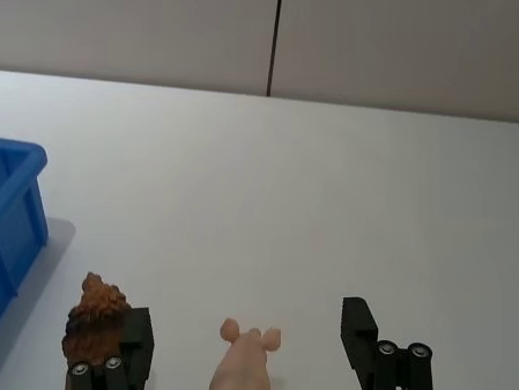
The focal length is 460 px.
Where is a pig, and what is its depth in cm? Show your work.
Position in the image: (239, 384)
Edges: (219, 366), (267, 375)
Apparent span = sqrt((267 - 219)^2 + (375 - 366)^2) = 49 px
Actual span ≈ 2.3 cm
Distance from the camera = focal length * actual span / apparent span = 460 * 2.3 / 49 = 21.6 cm
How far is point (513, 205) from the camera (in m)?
0.40
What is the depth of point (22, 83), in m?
0.51
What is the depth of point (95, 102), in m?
0.49
